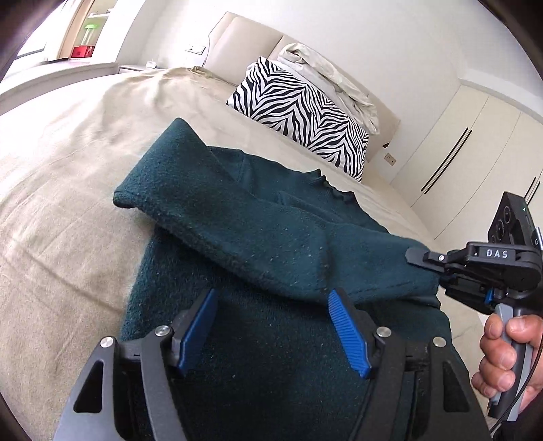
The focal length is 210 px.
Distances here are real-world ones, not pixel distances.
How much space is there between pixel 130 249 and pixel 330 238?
0.170m

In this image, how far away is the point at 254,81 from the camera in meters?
0.589

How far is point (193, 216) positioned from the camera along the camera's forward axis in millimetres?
124

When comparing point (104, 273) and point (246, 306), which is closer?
point (104, 273)

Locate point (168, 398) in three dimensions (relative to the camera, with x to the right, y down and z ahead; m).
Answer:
(-0.029, 0.047, 0.041)

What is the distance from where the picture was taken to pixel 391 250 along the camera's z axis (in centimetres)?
19.1

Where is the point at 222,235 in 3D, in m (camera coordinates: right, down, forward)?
(-0.031, 0.000, 0.134)

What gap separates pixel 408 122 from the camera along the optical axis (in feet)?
5.449

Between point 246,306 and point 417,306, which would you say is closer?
point 246,306

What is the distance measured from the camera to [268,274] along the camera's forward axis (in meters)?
0.137

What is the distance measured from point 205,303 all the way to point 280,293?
0.060m

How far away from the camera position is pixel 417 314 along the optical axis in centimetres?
23.5

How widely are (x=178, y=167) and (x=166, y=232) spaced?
47mm

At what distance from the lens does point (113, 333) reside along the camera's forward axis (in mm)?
75

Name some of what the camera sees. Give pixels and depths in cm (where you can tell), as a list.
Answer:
- beige bedsheet [68, 203]
- dark teal sweater [272, 245]: 15.6 cm
- zebra-striped pillow [301, 118]: 64.5 cm

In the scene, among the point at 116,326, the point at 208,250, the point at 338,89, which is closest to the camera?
the point at 116,326

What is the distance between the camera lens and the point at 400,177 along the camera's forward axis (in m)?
2.068

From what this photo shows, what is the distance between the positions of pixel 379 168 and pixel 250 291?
96.49 inches
